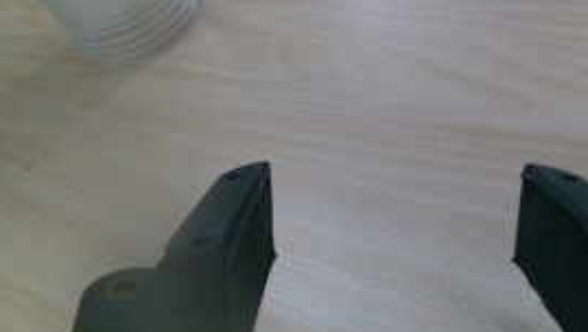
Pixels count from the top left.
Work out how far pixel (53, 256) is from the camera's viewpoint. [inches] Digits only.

7.6

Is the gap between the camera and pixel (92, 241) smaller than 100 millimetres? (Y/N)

N

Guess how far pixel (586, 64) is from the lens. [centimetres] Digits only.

16.7

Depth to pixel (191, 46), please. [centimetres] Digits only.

25.6

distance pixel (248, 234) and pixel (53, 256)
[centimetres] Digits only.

14.1

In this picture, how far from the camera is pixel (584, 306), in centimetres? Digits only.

7.3

